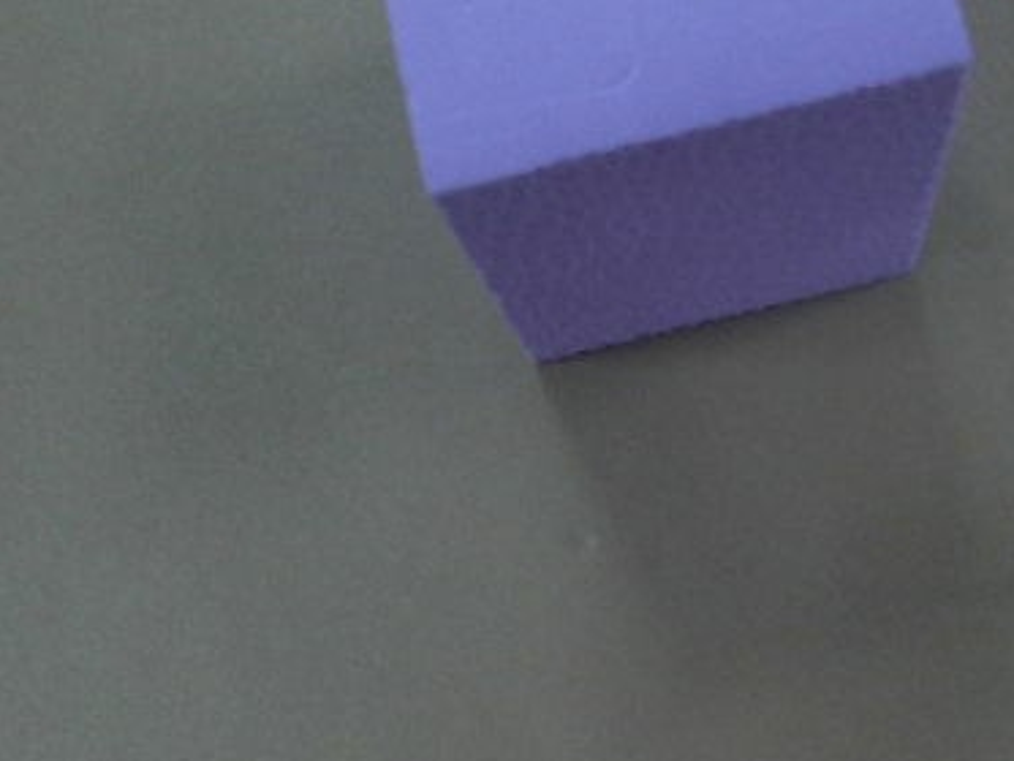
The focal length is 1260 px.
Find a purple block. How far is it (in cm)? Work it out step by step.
Pixel: (683, 77)
Opposite edges: (415, 122), (957, 7)
Apparent span = sqrt((957 - 415)**2 + (122 - 7)**2) = 554 px
Real span ~ 6.0 cm
Distance from the camera = focal length * real span / apparent span = 1260 * 6.0 / 554 = 13.6 cm
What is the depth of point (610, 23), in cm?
13.7
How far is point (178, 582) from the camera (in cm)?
19.4
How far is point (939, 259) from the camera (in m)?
0.20
